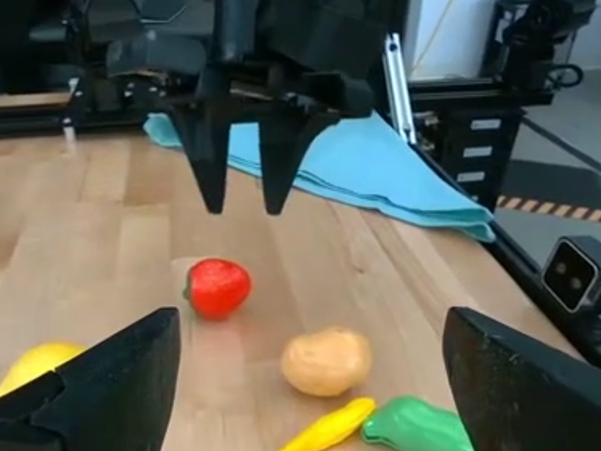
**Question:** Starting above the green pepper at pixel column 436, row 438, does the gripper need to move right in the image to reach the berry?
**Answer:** No.

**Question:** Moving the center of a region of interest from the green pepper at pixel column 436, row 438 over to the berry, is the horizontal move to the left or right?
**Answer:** Left.

